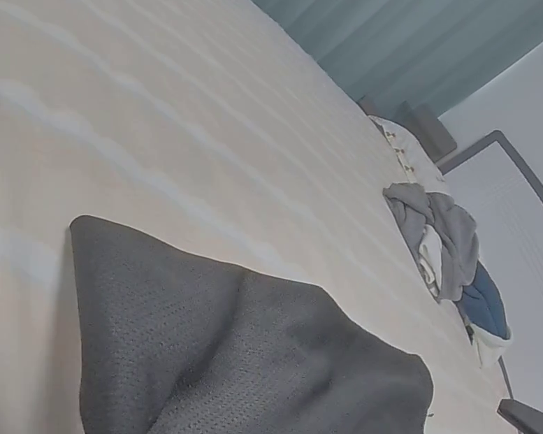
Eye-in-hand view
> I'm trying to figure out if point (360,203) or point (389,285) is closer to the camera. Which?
Point (389,285)
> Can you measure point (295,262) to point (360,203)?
292mm
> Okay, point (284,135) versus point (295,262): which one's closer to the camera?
Point (295,262)
